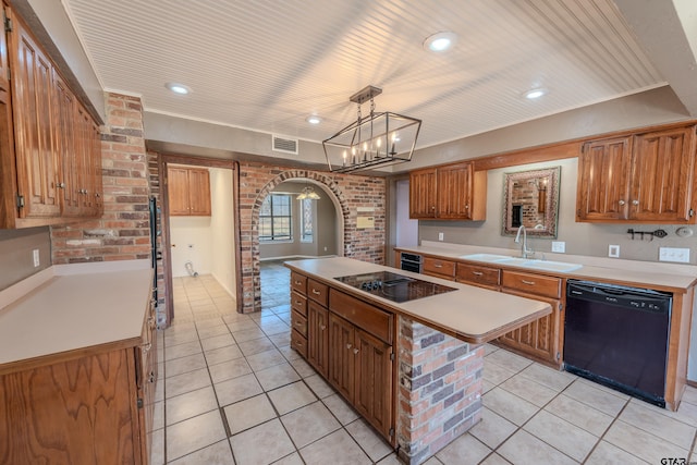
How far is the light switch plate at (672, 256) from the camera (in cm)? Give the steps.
Opposite edges: (658, 254), (690, 255)
Physical size ≈ 26.8 cm
Apparent size = √((690 - 658)² + (255 - 254)²) = 32 px
Focal length ≈ 290 px
Distance = focal length · physical size / apparent size = 290 · 26.8 / 32 = 242.9 cm
